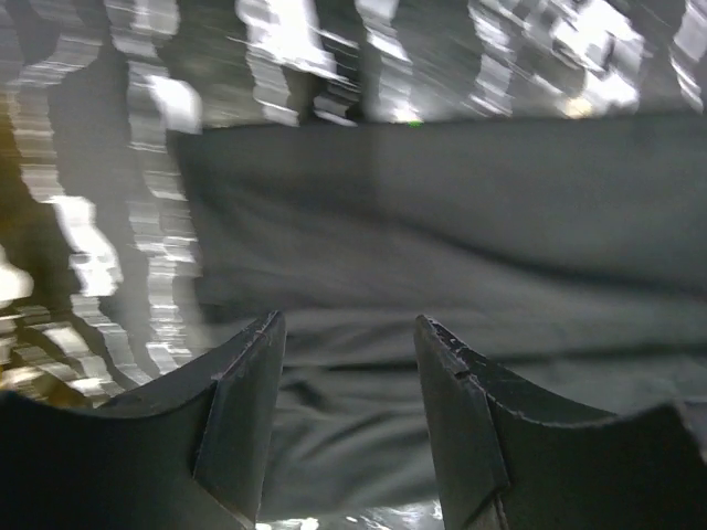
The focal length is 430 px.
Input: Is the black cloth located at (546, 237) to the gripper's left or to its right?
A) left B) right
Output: B)
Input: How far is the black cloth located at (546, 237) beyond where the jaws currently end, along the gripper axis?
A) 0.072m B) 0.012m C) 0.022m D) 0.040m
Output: A)
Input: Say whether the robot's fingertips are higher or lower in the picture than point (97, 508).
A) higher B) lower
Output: A)
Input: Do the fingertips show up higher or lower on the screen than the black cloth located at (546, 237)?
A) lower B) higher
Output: A)
